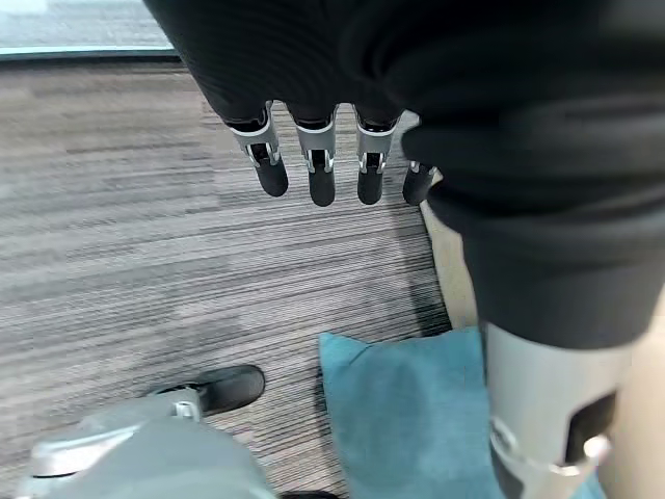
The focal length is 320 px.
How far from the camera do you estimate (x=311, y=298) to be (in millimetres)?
592

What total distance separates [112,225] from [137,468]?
0.492m

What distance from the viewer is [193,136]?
24.07 inches

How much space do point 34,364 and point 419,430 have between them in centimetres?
55.9

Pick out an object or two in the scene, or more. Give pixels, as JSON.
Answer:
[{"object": "blue cushion", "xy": [406, 411]}]

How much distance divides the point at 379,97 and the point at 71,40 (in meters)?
0.796

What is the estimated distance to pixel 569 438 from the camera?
0.069m

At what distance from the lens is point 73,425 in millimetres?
479

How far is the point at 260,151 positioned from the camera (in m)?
0.153

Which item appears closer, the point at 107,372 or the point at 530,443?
the point at 530,443

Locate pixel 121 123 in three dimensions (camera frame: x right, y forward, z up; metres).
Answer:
(-0.392, 0.585, 0.260)

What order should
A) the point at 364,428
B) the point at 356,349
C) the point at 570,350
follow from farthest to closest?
1. the point at 356,349
2. the point at 364,428
3. the point at 570,350

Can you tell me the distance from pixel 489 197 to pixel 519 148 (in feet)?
0.037

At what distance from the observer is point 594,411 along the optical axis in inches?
2.60

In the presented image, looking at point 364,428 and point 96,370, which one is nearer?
point 364,428

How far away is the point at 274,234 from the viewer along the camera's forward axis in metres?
0.605

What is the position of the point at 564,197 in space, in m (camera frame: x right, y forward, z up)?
(0.034, 0.050, 0.011)

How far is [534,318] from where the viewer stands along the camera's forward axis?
0.204 feet
